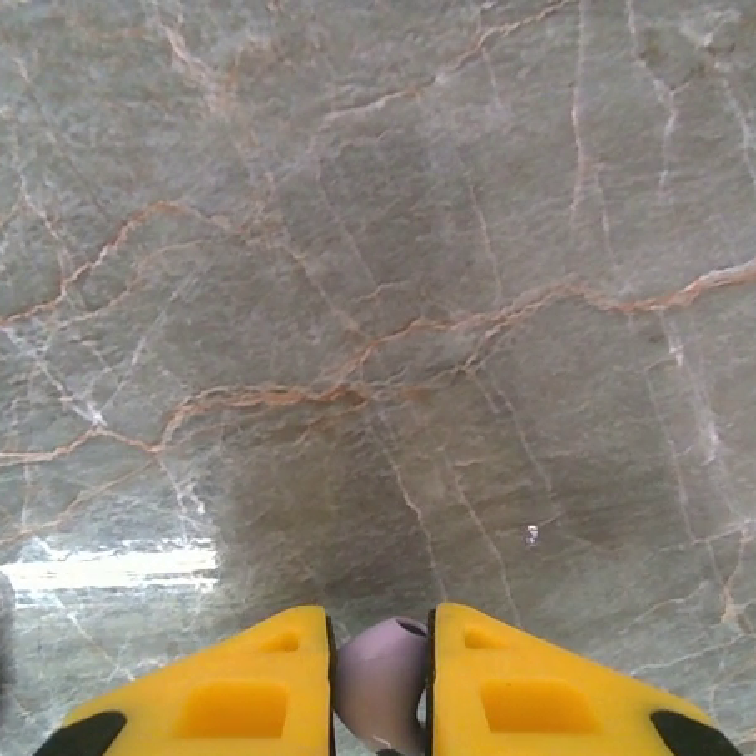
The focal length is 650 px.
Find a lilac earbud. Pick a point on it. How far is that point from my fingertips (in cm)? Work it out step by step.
Where the fingertips would meet: pixel (387, 639), depth ≈ 9.3 cm
Lilac earbud: pixel (382, 690), depth ≈ 8.7 cm
Ahead = object depth - fingertip depth = 8.7 - 9.3 = -0.6 cm
Right of the fingertips ≈ -0.1 cm
Down from the fingertips ≈ 0.5 cm
Straight-line distance = √(ahead² + right² + down²) = √((-0.6)² + (-0.1)² + 0.5²) = 0.8 cm
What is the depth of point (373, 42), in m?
0.081
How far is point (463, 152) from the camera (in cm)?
8.4
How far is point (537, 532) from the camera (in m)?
0.098
